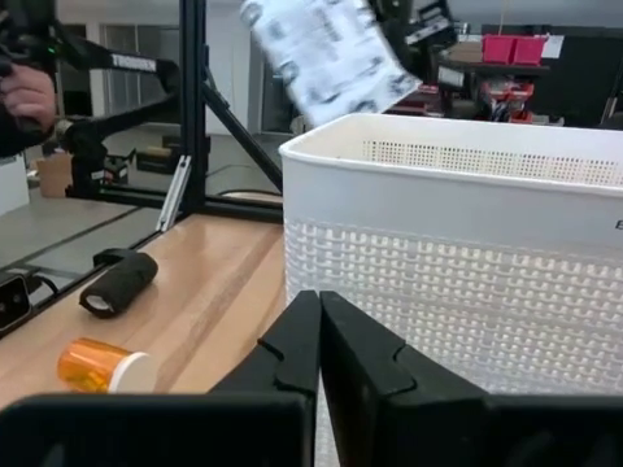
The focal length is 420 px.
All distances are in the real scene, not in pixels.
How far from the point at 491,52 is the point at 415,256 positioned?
2142mm

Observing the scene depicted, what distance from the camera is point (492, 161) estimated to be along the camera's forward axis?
0.406 metres

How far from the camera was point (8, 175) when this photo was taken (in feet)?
9.656

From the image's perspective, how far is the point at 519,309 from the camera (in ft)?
0.493

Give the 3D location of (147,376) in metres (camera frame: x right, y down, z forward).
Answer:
(-0.130, 0.113, 0.318)

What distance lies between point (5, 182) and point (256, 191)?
117.94 inches

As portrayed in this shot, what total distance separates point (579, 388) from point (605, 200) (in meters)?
0.071

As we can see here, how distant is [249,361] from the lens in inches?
2.63

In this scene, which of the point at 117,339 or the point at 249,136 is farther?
the point at 249,136

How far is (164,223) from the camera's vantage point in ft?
2.260

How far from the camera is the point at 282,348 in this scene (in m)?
0.071

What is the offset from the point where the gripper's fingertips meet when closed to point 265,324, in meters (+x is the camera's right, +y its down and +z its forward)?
(-0.051, 0.079, 0.335)

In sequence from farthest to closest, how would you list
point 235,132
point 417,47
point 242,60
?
point 242,60 → point 235,132 → point 417,47

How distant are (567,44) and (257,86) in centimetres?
284.4

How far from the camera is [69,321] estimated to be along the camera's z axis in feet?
1.355

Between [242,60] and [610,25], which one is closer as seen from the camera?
[610,25]

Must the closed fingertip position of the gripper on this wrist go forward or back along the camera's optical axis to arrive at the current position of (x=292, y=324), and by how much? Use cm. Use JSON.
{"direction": "back", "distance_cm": 2.8}

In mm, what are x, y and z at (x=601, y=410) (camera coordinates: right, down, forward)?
(24, 15, 36)

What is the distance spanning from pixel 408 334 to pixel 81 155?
0.816 metres

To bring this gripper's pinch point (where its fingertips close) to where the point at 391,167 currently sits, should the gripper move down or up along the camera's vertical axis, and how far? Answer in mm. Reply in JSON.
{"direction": "up", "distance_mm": 40}

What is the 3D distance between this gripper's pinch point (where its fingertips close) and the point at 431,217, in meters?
0.057

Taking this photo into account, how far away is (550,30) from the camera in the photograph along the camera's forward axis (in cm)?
344.3

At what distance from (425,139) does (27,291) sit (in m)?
0.425

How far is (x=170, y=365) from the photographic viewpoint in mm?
368

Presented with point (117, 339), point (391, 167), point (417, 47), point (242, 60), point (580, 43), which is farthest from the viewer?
point (242, 60)

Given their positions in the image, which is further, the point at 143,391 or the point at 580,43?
the point at 580,43

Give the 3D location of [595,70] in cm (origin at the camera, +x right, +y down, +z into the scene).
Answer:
(219.4, -126.8, 343.9)
